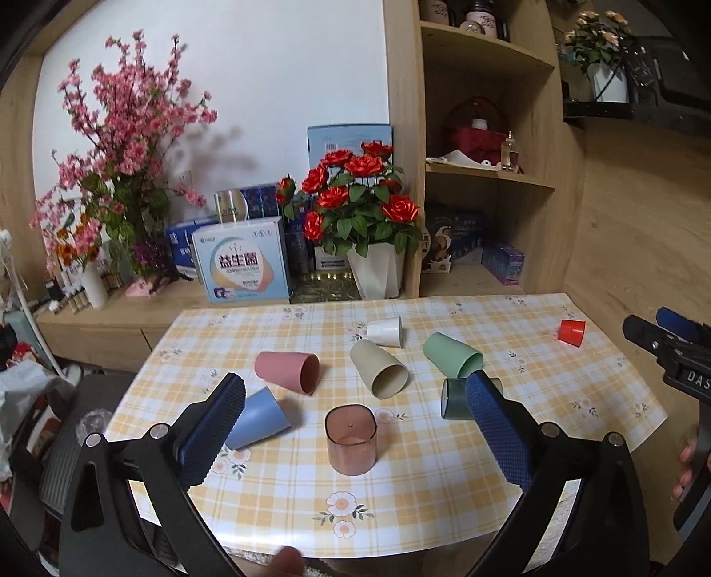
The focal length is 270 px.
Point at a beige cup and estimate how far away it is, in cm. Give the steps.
Position in the image: (383, 383)
Endpoints: (353, 345), (399, 391)
Apparent span = sqrt((399 - 353)^2 + (391 - 345)^2) = 65 px
Actual span: about 11.7 cm
Distance = focal length * actual span / apparent span = 270 * 11.7 / 65 = 48.6 cm
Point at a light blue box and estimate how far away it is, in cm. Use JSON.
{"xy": [240, 257], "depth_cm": 73.5}
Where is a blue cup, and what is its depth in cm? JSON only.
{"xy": [262, 417], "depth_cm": 34.5}
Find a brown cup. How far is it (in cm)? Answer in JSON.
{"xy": [351, 427], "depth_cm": 32.9}
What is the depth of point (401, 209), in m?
0.554
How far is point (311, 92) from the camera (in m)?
0.748
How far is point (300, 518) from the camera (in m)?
0.257
